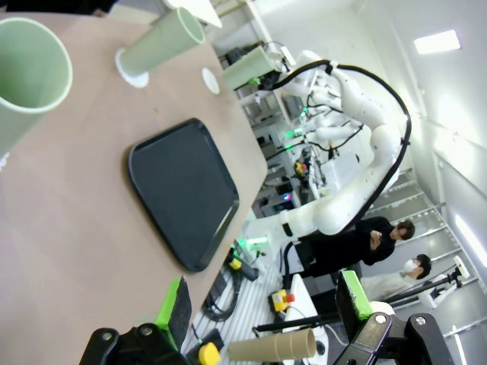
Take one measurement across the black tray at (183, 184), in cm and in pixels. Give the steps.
Actual size ≈ 26.3 cm
Edges: (158, 135), (216, 249)
Size in the image = sqrt((216 - 158)^2 + (249 - 135)^2) = 128 px
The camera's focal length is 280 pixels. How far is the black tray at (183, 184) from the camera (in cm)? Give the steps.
Depth = focal length * actual size / size in the image = 280 * 26.3 / 128 = 57.5 cm
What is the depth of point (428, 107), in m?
3.194
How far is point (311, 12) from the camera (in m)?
3.907
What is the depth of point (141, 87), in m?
0.526
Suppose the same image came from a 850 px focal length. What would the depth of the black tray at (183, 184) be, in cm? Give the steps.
Depth = focal length * actual size / size in the image = 850 * 26.3 / 128 = 174.6 cm
